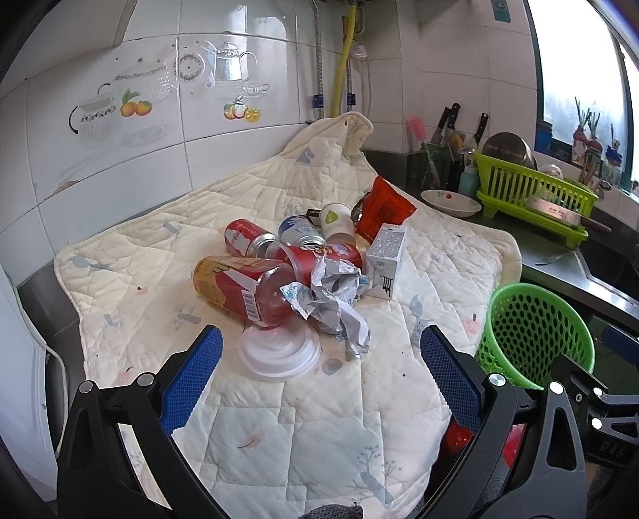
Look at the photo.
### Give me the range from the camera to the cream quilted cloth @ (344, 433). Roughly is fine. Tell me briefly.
I'd estimate 18 cm.

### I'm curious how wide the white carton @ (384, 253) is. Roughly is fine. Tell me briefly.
Something like 4 cm.

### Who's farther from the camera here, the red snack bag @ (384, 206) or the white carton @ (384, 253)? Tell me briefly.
I'd go with the red snack bag.

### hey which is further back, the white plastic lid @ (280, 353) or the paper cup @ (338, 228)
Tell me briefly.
I think the paper cup.

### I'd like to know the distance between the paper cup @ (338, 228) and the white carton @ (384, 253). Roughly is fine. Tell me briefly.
Just about 11 cm.

